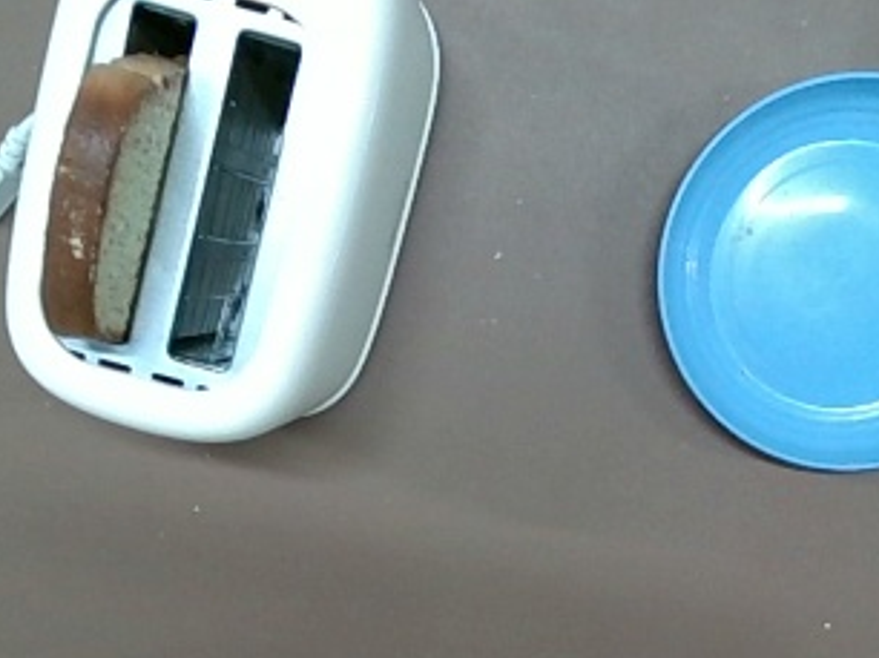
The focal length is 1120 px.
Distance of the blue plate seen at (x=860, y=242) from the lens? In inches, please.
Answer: about 22.4 inches
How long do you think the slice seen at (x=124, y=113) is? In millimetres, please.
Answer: about 102 millimetres
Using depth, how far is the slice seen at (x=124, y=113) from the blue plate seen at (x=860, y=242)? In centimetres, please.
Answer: about 36.7 centimetres
